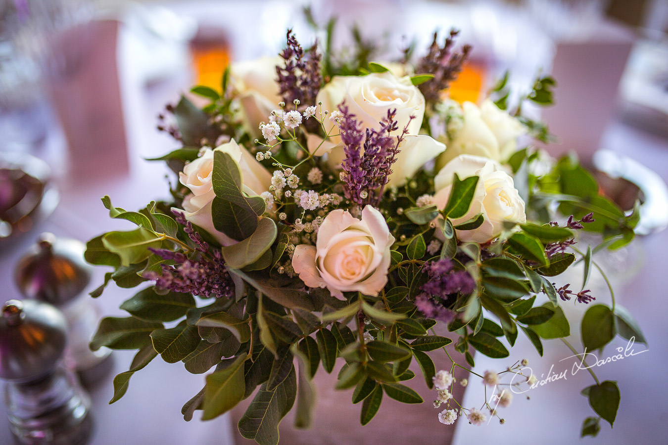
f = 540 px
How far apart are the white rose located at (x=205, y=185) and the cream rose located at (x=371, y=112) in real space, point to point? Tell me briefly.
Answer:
It comes to 97 millimeters.
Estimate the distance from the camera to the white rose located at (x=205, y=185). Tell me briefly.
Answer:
281 millimeters, roughly.
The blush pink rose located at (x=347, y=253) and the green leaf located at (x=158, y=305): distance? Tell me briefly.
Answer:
Just about 124 millimeters.
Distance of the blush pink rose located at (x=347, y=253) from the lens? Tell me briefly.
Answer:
Depth: 261 millimeters.
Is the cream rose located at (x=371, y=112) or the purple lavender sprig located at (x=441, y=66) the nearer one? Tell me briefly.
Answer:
The cream rose is closer.
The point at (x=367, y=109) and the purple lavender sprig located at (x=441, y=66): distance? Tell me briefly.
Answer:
~111 millimeters
